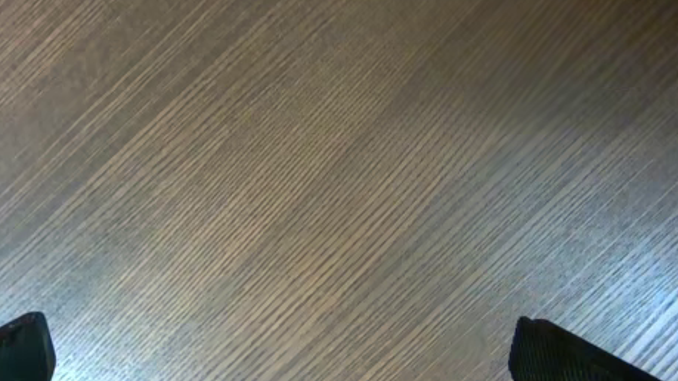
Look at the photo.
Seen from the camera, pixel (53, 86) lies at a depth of 24.4 centimeters.
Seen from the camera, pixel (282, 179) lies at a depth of 25.1 centimeters.
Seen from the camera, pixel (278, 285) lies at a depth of 25.1 centimeters.
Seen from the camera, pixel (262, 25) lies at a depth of 25.0 centimeters.
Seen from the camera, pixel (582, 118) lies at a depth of 25.9 centimeters.
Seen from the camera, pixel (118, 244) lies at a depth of 24.7 centimeters.
